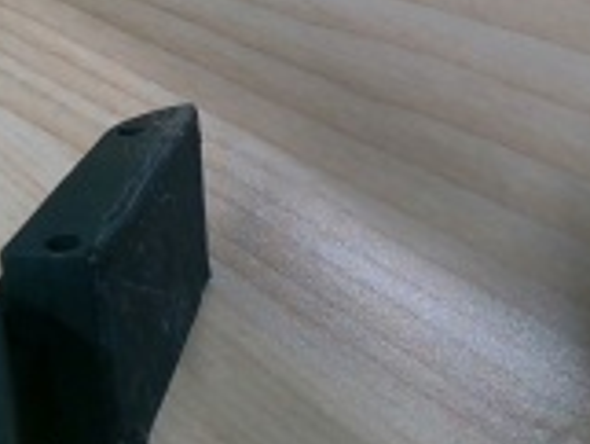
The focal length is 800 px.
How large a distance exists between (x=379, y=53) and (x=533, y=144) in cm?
2.7

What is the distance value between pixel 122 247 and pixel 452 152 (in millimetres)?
59

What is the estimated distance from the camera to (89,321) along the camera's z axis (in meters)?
0.065

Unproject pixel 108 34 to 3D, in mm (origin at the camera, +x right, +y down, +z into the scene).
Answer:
(-29, -29, 125)

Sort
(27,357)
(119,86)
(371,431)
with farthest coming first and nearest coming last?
(119,86)
(371,431)
(27,357)

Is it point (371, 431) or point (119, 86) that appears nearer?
point (371, 431)

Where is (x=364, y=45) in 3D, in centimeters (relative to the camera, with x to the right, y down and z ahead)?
(1.1, -2.7, 12.1)

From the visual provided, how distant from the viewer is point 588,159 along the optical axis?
11.0 cm

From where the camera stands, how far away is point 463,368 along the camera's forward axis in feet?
0.330

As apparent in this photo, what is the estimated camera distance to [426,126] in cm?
11.4

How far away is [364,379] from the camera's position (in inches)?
3.98

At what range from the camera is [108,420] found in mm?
68

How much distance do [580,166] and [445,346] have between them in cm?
3.3

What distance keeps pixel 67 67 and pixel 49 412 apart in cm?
6.9

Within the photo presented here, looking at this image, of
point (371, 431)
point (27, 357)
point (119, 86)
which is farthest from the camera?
point (119, 86)

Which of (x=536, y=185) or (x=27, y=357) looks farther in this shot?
(x=536, y=185)

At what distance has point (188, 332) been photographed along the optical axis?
0.325 feet

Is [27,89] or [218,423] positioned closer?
[218,423]

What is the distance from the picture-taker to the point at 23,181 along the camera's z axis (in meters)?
0.116

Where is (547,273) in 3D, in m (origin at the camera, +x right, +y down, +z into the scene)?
(0.034, 0.007, 0.104)

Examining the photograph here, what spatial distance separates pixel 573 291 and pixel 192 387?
0.050m

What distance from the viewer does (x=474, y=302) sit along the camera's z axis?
10.4 centimetres

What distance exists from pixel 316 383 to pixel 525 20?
0.064 meters
